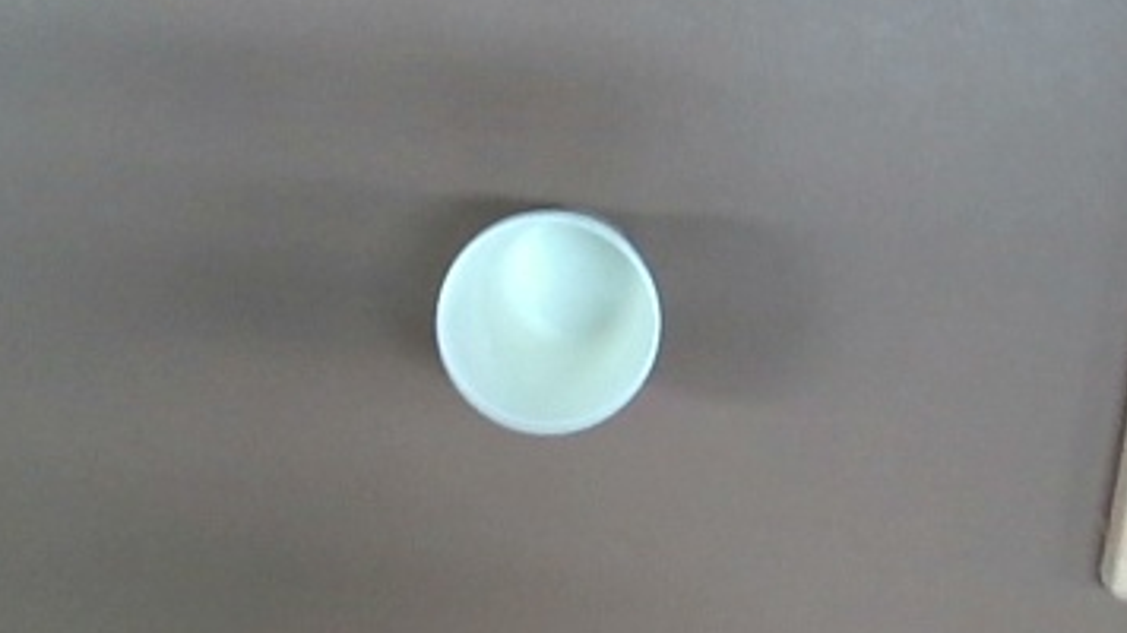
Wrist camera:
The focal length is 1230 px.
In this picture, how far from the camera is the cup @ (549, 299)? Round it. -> approximately 49 cm
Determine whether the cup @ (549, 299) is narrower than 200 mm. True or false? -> true
